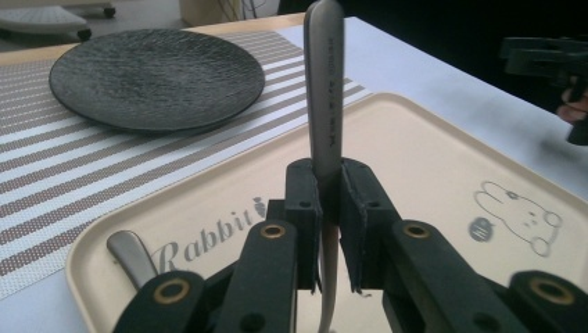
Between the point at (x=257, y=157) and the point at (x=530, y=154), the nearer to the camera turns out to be the point at (x=257, y=157).
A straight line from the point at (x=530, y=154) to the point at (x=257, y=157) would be 32.7 cm long.
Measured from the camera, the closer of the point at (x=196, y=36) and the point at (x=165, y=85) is the point at (x=165, y=85).
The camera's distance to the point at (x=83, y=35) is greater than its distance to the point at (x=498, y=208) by 124.4 cm.
